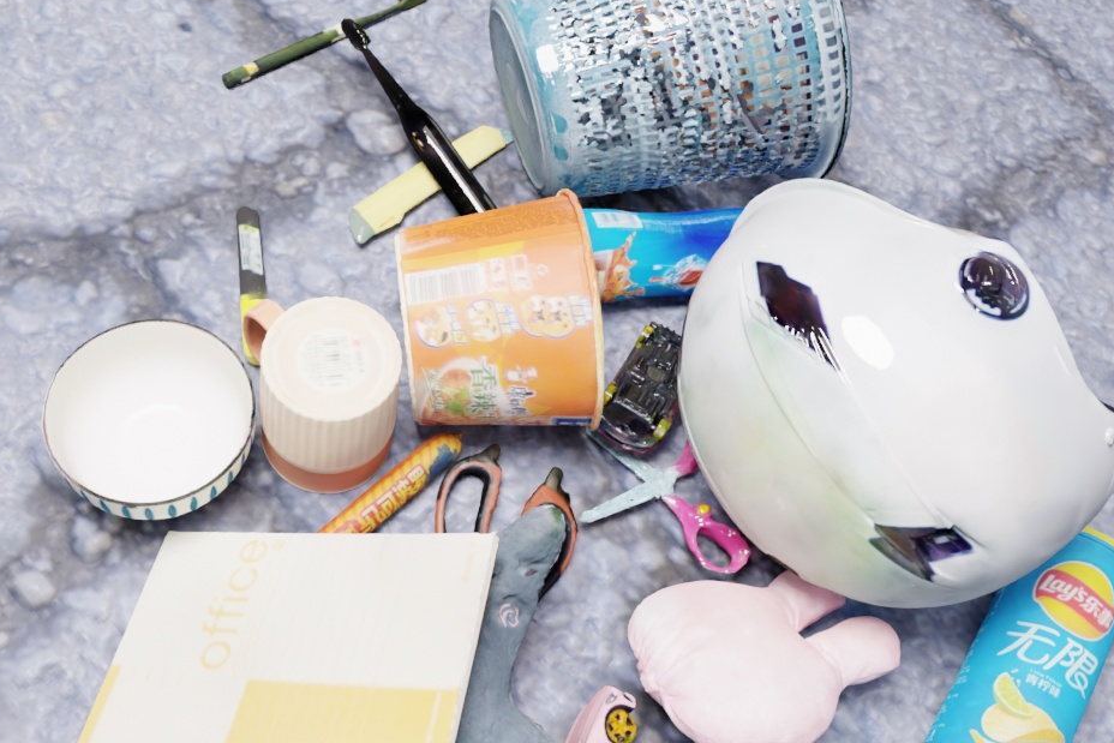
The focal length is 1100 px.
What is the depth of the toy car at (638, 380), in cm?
72.7
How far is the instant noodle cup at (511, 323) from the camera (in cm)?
67.7
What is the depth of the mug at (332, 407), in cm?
65.4
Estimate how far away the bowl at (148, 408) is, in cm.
64.4
